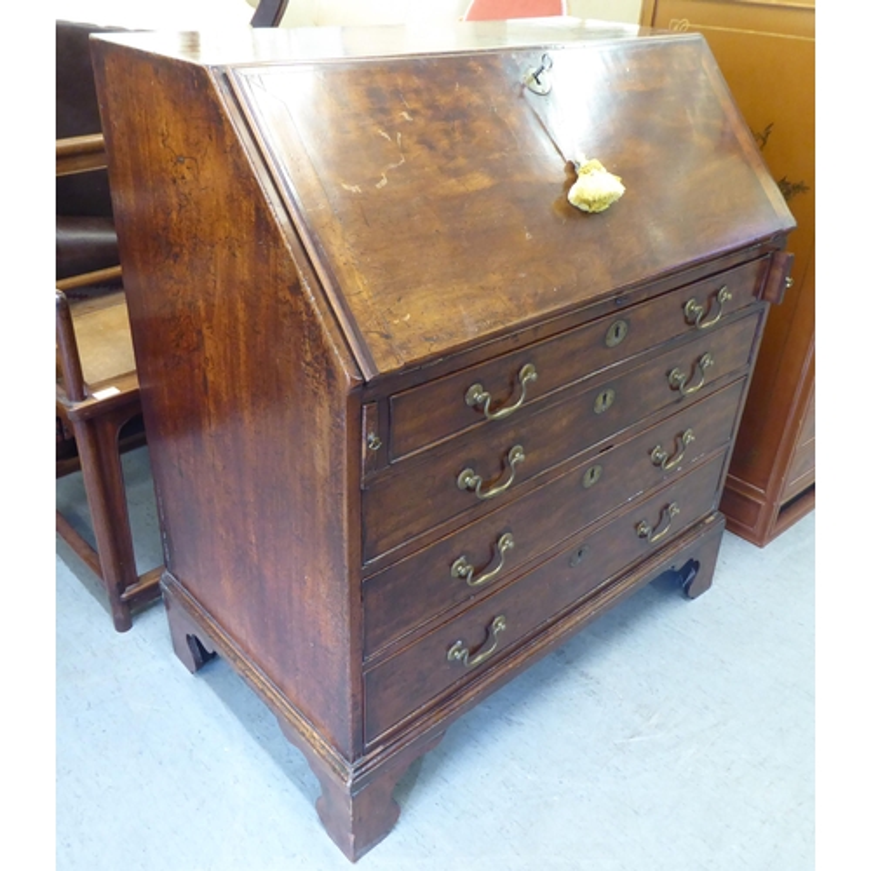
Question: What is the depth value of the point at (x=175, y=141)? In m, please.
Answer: Estimated at 1.800 m.

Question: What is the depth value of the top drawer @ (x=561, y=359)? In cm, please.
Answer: Its depth is about 195.1 cm.

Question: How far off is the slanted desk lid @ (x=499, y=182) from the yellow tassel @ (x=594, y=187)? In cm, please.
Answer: It comes to 15.9 cm.

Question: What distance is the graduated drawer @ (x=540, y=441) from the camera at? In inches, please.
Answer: Approximately 79.7 in.

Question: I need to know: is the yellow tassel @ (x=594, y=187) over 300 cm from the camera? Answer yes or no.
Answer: No

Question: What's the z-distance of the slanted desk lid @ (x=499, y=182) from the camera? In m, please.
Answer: I'd say 1.890 m.

